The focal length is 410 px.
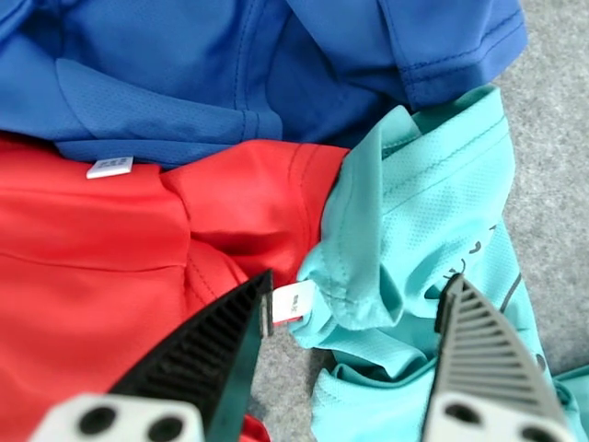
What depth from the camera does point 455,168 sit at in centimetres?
15.1

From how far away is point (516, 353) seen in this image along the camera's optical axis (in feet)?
0.298

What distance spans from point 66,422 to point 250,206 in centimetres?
9.8

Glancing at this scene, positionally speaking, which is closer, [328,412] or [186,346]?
[186,346]

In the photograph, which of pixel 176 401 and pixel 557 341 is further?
pixel 557 341

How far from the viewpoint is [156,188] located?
0.146 m

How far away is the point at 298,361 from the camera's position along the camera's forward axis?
20.2cm

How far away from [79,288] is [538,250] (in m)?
0.210

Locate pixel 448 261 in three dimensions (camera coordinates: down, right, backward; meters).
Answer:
(0.015, 0.058, -0.158)

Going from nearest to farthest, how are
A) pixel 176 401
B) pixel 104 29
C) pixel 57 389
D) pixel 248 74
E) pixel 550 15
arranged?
pixel 176 401
pixel 57 389
pixel 104 29
pixel 248 74
pixel 550 15

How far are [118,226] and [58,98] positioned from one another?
49 mm

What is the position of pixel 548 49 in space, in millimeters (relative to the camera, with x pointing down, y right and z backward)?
(-85, 125, -205)

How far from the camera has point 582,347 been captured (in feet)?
0.722

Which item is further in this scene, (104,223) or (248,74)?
(248,74)

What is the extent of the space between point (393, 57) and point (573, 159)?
4.44 inches

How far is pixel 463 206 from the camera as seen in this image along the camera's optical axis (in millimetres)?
152

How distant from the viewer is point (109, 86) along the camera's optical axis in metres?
0.146

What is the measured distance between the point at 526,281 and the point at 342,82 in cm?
13.7

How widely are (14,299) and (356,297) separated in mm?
115

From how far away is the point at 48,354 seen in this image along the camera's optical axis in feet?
0.441

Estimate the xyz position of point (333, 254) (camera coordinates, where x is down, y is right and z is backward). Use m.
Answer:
(0.012, 0.015, -0.154)

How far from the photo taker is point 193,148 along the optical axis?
154 millimetres

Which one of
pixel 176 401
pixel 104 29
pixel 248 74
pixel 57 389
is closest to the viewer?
pixel 176 401
